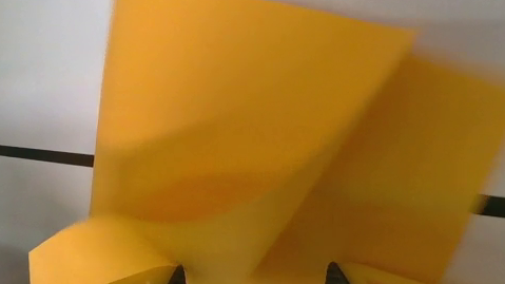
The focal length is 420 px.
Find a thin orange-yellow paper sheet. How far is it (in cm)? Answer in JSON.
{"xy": [279, 140], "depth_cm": 9.0}
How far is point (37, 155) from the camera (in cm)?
13.9
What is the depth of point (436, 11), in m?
0.075
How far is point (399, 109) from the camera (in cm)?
7.9
